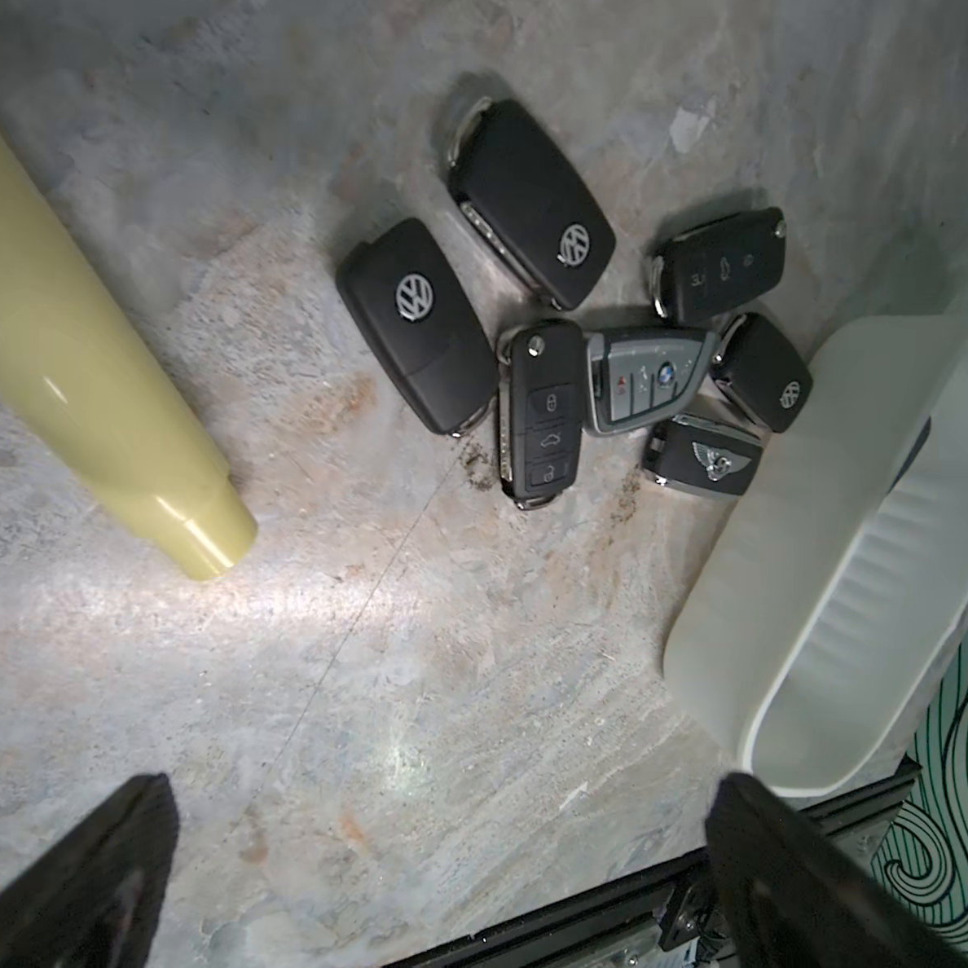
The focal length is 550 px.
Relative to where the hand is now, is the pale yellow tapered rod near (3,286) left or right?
left
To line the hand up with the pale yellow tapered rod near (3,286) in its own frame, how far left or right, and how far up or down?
left 0.089 metres, up 0.072 metres
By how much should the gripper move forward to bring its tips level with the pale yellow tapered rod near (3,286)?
0.055 metres
